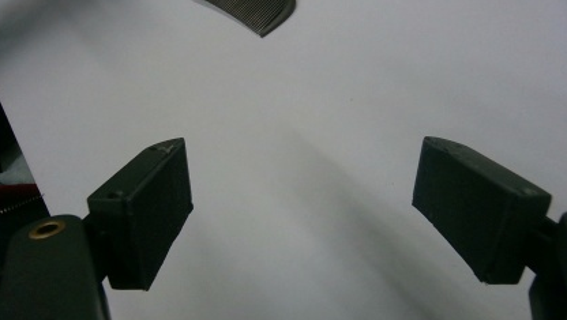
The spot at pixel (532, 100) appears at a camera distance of 15 cm.
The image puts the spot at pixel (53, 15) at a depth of 33 cm.
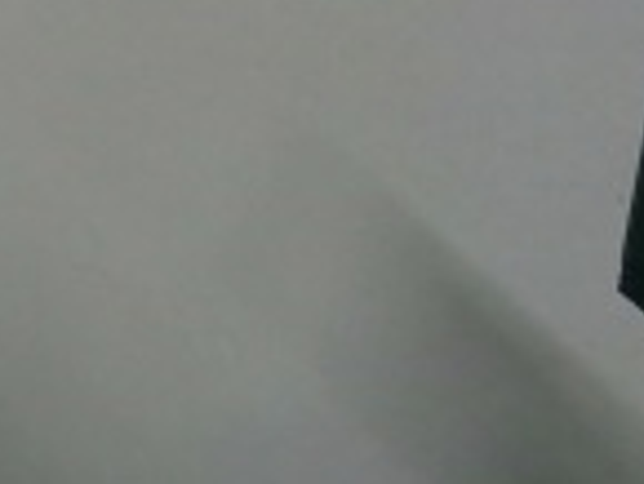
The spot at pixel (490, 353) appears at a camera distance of 14 cm.
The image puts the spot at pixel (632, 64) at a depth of 16 cm.
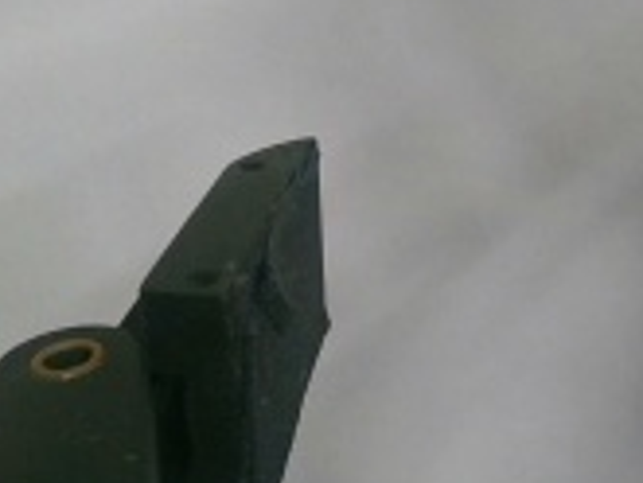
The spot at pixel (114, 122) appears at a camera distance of 17 cm.
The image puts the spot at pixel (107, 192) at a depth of 16 cm.
